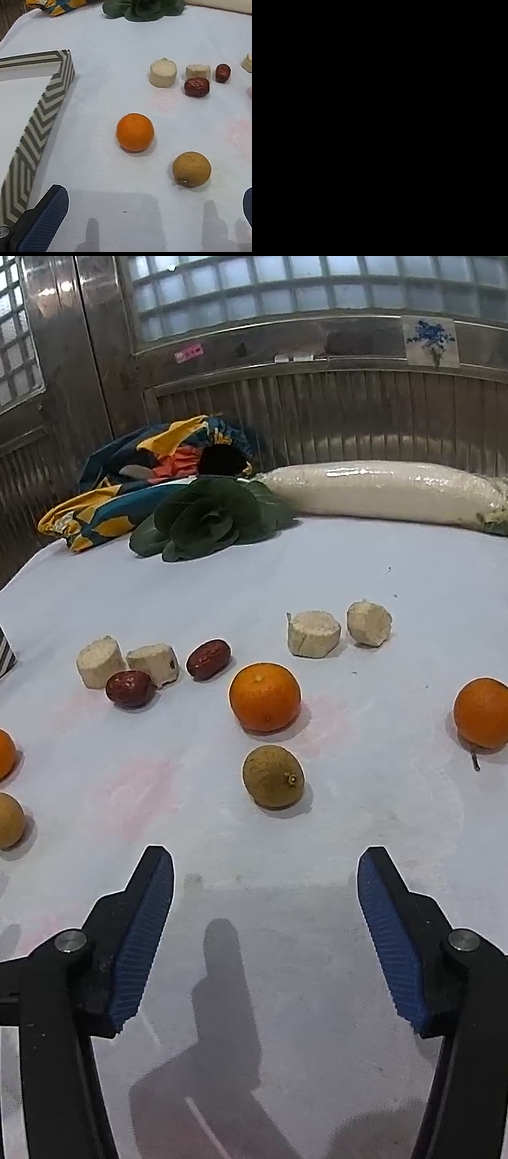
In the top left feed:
Order the chevron-patterned tray at [44, 113] and point [75, 69] by distance to the camera: which is closest? Tell me briefly.
Closer: the chevron-patterned tray at [44, 113]
Which is the far one, point [1, 97] or point [131, 151]? Tell me briefly.
Looks like point [1, 97].
Range to point [15, 205]? Tell me briefly.
About 13.5 cm.
Is point [199, 22] or is point [19, 160] the farther one from the camera? Answer in a sentence.
That would be point [199, 22].
Could you estimate how far point [238, 203] is from the camera? Tell me briefly.
Estimated at 14.1 cm.
